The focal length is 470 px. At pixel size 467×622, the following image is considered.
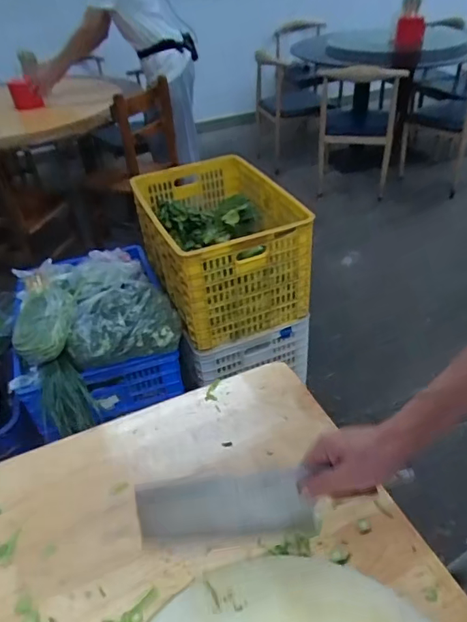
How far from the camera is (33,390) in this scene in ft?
4.402

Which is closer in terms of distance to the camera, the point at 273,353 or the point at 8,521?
the point at 8,521

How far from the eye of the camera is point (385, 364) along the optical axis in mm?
1782

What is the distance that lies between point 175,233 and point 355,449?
1204 millimetres

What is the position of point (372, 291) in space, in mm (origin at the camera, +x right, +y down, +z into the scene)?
(659, -95, 2228)

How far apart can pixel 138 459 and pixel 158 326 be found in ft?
2.236

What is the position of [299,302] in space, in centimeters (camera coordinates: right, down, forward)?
(20.8, -2.8, 148.7)

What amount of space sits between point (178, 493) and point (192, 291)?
2.493 ft

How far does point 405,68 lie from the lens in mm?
2365

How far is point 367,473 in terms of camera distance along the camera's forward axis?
20.03 inches

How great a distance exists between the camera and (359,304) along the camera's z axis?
7.048ft

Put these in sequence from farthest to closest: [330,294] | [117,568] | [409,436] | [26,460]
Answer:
1. [330,294]
2. [26,460]
3. [117,568]
4. [409,436]

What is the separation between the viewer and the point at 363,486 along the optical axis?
0.512m

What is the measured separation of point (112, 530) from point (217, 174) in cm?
136.4

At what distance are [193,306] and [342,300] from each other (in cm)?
103.2

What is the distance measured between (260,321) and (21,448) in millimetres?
824

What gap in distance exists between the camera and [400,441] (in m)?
0.494

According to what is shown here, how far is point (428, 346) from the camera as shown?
182.3cm

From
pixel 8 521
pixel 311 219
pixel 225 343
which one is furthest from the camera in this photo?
pixel 225 343

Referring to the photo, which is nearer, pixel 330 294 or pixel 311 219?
pixel 311 219

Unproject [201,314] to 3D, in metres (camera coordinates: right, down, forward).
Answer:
(-0.089, 0.010, 1.327)

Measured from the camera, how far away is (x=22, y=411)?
4.426 feet

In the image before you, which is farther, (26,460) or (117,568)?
(26,460)
